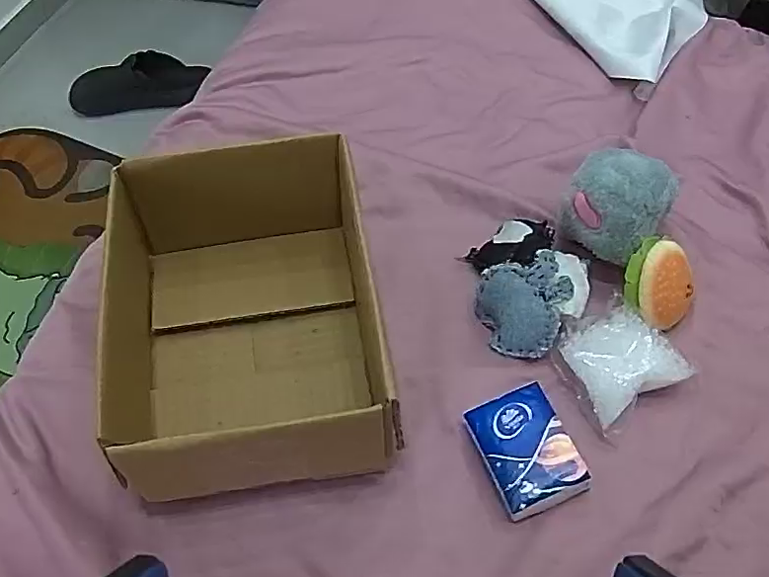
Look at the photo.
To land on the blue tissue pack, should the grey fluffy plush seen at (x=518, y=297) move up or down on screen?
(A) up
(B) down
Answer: B
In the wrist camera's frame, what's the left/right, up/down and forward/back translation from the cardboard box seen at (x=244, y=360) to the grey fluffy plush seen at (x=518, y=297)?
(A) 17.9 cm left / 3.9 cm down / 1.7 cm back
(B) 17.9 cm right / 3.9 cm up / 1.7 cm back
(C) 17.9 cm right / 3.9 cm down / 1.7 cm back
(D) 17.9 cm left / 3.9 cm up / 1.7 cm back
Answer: B
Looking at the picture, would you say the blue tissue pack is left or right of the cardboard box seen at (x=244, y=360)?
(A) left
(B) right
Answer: B
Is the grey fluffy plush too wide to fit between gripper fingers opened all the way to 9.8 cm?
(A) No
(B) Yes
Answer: A
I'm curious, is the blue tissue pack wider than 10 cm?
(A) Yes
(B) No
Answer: B
